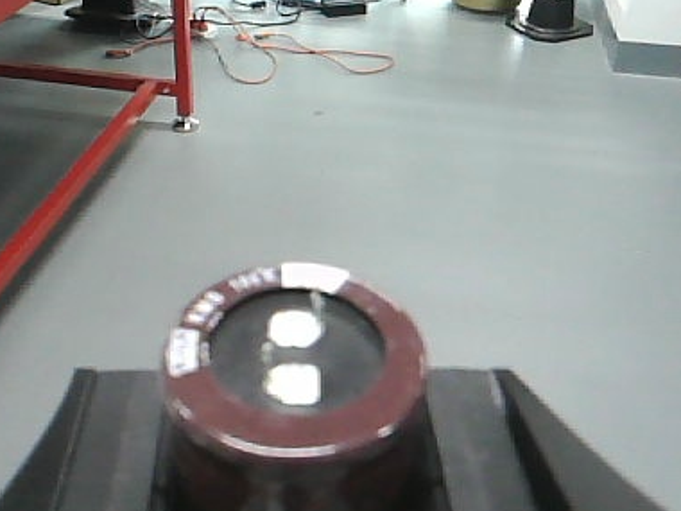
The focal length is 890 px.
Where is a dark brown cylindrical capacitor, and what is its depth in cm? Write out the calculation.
Pixel: (294, 370)
Edges: (172, 458), (413, 458)
Size in the image = 413 - 172 = 241 px
Actual size ≈ 2.4 cm
Distance = focal length · actual size / size in the image = 890 · 2.4 / 241 = 8.9 cm
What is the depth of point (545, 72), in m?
2.979
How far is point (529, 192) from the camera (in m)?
2.307
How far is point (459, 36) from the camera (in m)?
3.255
